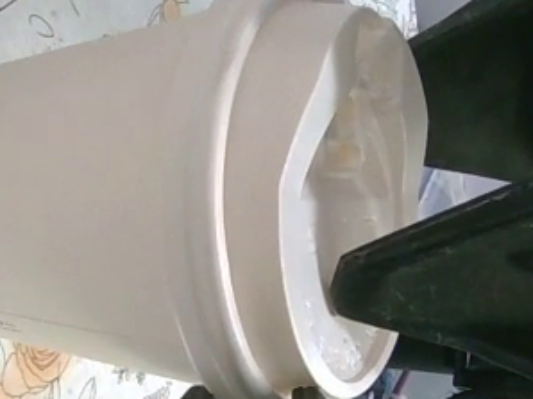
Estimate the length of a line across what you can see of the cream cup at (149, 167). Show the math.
True span ~ 6.9 cm
Edges: (87, 357), (202, 10)
Apparent span = sqrt((202 - 87)**2 + (357 - 10)**2) = 366 px
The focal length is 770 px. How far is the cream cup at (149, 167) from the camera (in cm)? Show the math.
Distance = focal length * true span / apparent span = 770 * 6.9 / 366 = 14.5 cm
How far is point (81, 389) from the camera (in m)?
0.26
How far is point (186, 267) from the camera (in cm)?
12.5
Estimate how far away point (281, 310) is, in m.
0.13
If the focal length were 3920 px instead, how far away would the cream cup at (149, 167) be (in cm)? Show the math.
Distance = focal length * true span / apparent span = 3920 * 6.9 / 366 = 73.9 cm
